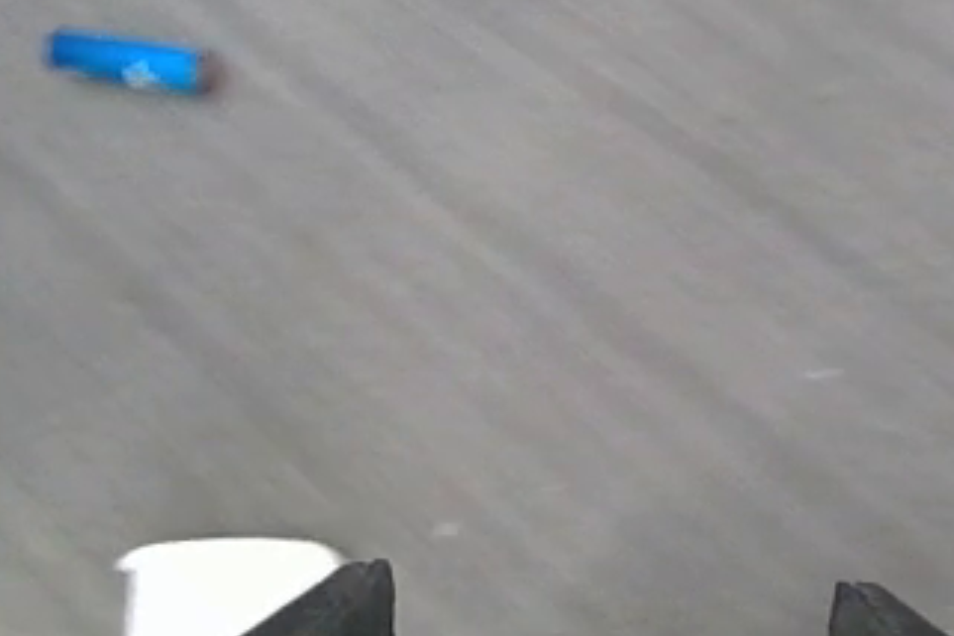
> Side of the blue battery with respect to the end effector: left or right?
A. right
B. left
B. left
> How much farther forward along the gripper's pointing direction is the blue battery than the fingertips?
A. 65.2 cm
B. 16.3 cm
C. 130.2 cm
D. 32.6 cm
B. 16.3 cm
